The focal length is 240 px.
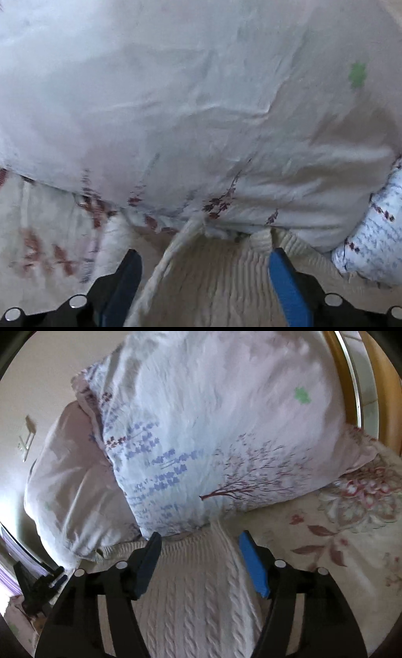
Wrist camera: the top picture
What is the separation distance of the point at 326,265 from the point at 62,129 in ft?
1.077

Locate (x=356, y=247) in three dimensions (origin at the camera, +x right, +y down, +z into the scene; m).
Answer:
(0.219, 0.111, 0.274)

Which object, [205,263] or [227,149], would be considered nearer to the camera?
[227,149]

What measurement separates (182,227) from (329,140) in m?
0.147

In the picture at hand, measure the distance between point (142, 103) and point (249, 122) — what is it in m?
0.067

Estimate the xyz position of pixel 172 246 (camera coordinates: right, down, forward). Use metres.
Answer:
(-0.022, 0.064, 0.179)

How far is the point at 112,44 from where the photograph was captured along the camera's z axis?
0.123 meters

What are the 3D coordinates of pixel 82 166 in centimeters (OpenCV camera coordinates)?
(-8.4, 0.0, 15.7)

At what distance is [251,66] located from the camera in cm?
13.6

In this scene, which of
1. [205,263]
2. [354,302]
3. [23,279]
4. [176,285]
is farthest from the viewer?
[354,302]

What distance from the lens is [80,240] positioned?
16.4 cm

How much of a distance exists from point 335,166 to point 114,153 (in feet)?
0.586

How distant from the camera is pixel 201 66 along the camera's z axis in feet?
0.436

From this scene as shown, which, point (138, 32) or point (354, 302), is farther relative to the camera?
point (354, 302)

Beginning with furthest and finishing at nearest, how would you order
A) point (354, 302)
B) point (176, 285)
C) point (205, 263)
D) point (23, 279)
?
1. point (354, 302)
2. point (205, 263)
3. point (176, 285)
4. point (23, 279)

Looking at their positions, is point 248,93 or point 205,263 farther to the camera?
point 205,263

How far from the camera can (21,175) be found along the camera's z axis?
173 mm

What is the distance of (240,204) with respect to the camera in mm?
194

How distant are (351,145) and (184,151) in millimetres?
146

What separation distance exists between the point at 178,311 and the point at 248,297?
6.9 centimetres

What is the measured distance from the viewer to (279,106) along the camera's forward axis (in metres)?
0.148

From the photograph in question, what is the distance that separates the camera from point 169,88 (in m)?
0.135

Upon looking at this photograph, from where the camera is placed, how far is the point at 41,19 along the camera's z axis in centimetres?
11.4
